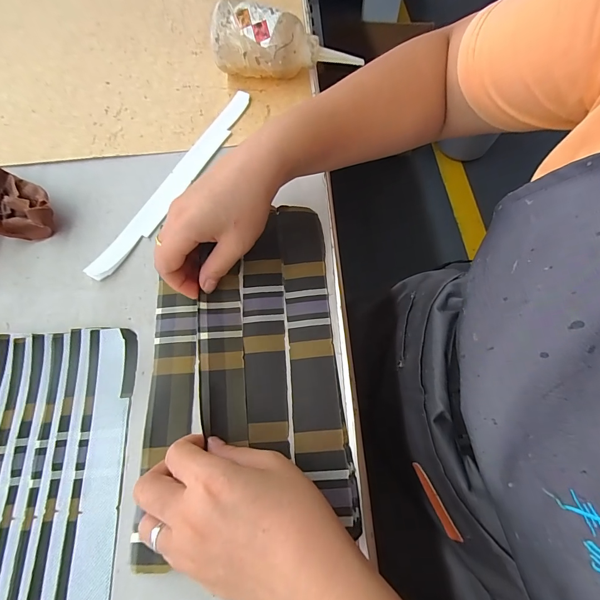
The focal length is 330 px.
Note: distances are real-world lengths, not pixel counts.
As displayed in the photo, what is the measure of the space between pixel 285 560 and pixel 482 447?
14.1 cm

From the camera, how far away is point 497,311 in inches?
7.95

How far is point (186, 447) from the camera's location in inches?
7.92

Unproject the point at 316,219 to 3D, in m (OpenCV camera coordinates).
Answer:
(0.016, -0.075, 0.309)

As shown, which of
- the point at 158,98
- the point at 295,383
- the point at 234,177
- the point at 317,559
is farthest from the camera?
the point at 158,98

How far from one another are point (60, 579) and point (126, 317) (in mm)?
181

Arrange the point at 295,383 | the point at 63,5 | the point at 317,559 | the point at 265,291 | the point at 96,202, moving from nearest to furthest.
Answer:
the point at 317,559 → the point at 295,383 → the point at 265,291 → the point at 96,202 → the point at 63,5

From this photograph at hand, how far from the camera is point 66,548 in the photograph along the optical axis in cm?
22.2

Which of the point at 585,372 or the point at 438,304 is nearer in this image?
the point at 585,372

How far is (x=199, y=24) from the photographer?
0.44 metres

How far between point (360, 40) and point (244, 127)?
3.564 ft

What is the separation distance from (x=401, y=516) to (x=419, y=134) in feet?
1.44

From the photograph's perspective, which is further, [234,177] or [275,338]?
[275,338]

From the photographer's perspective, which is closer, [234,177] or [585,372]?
[585,372]

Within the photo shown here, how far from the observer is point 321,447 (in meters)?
0.23

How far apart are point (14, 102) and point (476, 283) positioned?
21.55 inches

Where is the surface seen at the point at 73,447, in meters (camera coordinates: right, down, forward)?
(-0.168, 0.109, 0.247)

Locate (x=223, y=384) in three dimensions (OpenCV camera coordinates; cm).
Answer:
(-5.9, 6.6, 25.8)

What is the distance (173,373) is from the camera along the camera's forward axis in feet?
0.88

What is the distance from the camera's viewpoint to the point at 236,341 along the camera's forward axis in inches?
10.73

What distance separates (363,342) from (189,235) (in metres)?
0.28

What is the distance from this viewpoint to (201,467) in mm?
182

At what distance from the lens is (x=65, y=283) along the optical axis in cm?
30.4
